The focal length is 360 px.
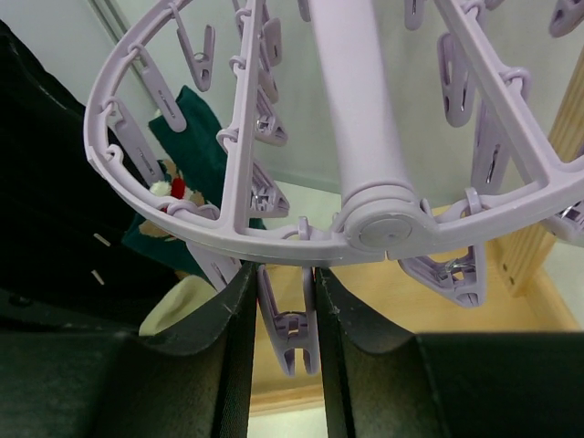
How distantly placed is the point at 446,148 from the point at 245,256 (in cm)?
47.4

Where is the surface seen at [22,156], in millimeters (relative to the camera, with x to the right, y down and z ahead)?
(-252, -59, 331)

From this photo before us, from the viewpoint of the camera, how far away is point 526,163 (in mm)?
123

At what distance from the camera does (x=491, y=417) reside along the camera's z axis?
29 millimetres

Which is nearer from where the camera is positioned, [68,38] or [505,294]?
[505,294]

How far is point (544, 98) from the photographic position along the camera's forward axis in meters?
0.409

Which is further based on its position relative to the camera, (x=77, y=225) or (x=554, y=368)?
(x=77, y=225)

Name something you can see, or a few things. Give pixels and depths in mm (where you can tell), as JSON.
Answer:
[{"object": "hub", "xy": [379, 229], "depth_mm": 119}, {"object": "held cream sock", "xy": [178, 306]}]

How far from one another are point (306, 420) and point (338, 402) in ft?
1.422

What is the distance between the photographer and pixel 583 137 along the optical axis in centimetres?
27.6

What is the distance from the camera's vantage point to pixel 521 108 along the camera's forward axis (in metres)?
0.128

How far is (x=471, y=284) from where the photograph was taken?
15.4cm

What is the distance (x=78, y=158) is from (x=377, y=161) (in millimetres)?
374

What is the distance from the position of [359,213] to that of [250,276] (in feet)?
0.143

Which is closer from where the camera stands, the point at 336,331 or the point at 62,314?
the point at 336,331

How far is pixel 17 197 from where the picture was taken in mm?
317

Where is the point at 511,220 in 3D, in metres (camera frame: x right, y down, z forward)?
(0.073, 0.000, 0.117)

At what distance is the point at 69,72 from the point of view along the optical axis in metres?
0.591
